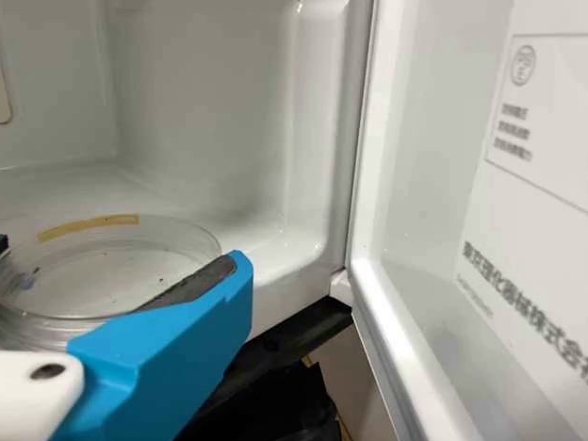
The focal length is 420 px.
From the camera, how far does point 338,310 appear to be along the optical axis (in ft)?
0.88

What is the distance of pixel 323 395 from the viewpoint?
0.24 meters

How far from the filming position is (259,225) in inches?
10.98

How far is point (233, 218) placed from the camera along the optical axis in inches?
11.54

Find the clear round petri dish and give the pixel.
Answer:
[89,278]

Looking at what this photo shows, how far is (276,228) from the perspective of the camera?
0.895 ft

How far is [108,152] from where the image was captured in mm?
394

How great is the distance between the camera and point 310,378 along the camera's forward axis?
25.1 cm
